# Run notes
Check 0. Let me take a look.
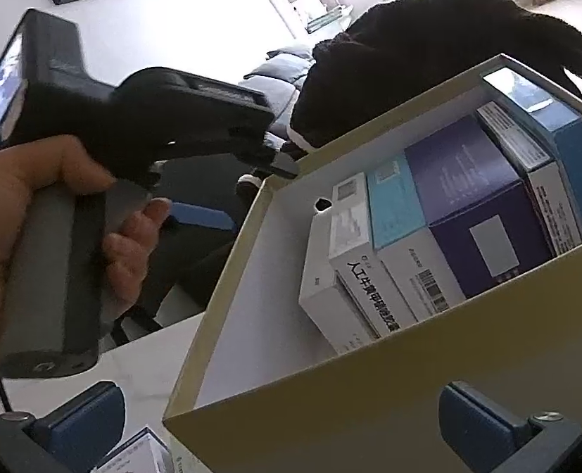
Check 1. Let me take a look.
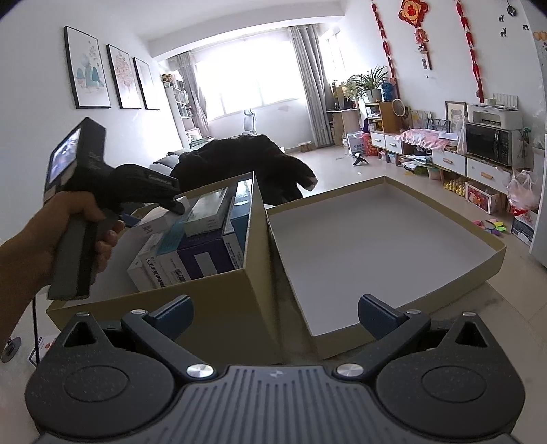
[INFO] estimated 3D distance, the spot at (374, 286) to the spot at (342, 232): 122 mm.
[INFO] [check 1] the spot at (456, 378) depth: 44 mm.
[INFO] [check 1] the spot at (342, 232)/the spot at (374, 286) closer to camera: The spot at (374, 286).
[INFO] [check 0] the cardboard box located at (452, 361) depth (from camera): 185 mm.
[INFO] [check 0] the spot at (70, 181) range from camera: 193 mm.
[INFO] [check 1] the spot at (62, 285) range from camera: 133 mm.
